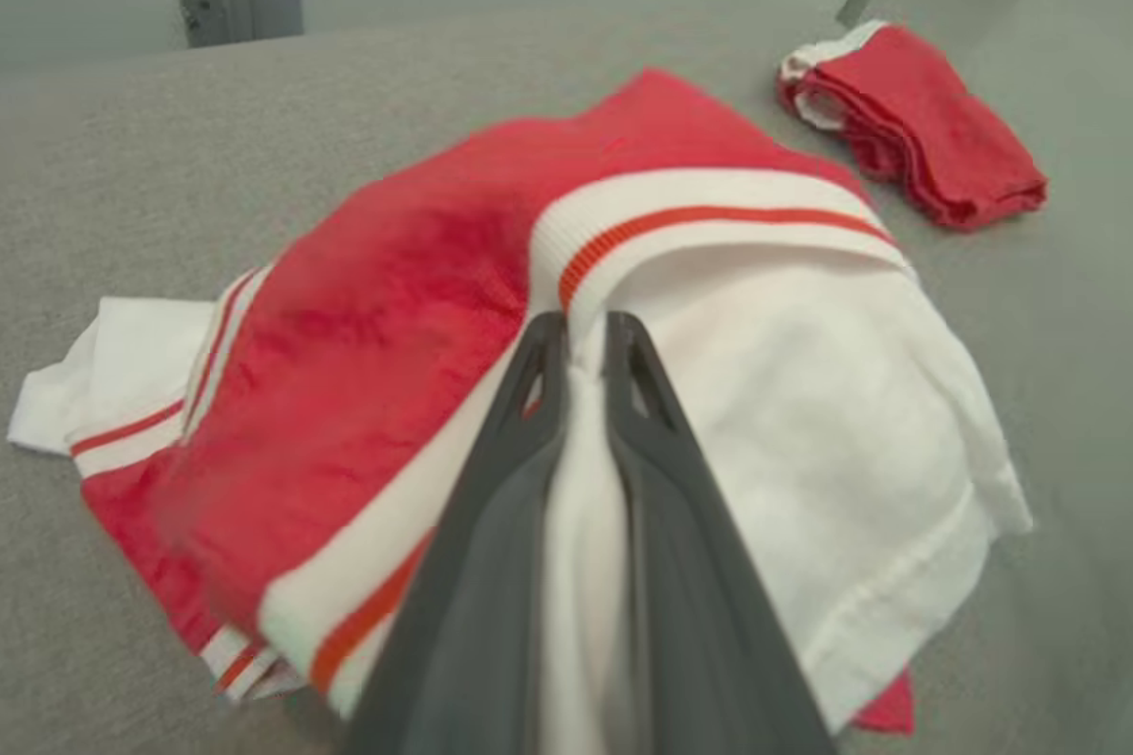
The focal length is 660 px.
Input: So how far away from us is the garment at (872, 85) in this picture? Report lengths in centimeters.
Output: approx. 39.3 centimeters
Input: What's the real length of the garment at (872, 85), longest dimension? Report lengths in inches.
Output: approx. 6.4 inches
